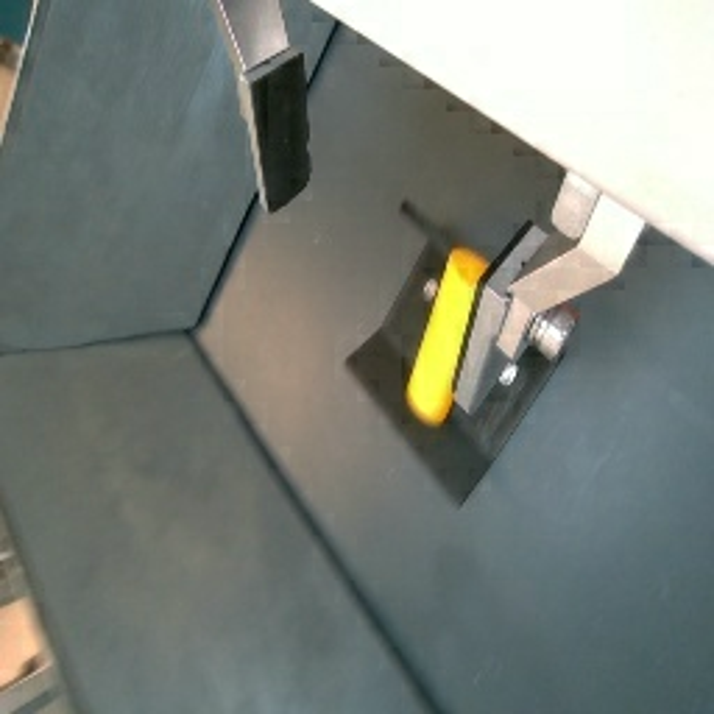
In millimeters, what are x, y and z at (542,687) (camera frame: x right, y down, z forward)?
(140, 179, 311)

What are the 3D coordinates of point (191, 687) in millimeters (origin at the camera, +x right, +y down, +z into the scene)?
(-124, 195, 339)

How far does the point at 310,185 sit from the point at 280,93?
280 mm

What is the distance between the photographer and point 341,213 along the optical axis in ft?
1.280

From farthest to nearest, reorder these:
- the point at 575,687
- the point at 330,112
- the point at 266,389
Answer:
1. the point at 266,389
2. the point at 330,112
3. the point at 575,687

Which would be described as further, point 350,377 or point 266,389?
point 266,389

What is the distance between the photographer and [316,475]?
403mm

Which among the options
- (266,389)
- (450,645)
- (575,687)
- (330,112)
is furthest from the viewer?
(266,389)

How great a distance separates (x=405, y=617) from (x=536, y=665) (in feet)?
0.333

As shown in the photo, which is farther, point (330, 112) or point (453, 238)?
point (330, 112)

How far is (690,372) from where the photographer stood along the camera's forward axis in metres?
0.270

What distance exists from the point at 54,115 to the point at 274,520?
0.337m

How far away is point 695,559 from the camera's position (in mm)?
269

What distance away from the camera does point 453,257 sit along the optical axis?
0.867ft

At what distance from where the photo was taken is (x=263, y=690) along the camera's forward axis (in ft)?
1.117

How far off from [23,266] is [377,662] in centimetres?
43.6

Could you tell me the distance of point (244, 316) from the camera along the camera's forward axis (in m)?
0.444

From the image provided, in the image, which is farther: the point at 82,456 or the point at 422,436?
the point at 82,456

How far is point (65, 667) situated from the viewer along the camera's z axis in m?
0.342

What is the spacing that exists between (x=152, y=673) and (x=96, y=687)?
0.137 feet

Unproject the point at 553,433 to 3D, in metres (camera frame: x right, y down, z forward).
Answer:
(0.145, 0.041, 0.308)

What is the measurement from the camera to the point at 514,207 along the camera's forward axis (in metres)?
0.320

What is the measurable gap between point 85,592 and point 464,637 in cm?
31.4
